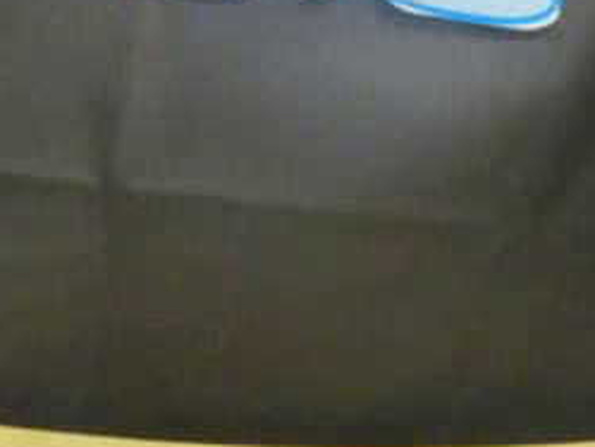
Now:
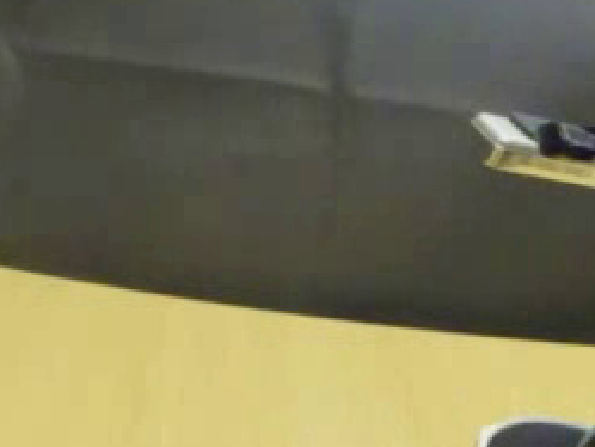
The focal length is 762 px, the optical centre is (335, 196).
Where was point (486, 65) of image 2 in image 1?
[275, 143]
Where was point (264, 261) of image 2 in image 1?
[49, 371]
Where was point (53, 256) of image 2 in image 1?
out of view
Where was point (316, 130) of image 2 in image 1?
[89, 224]
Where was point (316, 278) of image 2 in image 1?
[108, 387]
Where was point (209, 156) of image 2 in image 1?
out of view
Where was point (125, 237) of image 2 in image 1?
out of view
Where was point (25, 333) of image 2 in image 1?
out of view
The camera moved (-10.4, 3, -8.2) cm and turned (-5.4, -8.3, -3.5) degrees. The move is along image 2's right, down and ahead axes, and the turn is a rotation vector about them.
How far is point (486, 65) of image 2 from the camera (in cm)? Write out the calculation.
In image 1: (275, 143)
Lens distortion: too large to triangulate
Depth ≈ 76.8 cm
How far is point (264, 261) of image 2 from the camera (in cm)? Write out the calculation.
In image 1: (49, 371)
Lens distortion: too large to triangulate
Depth ≈ 79.4 cm
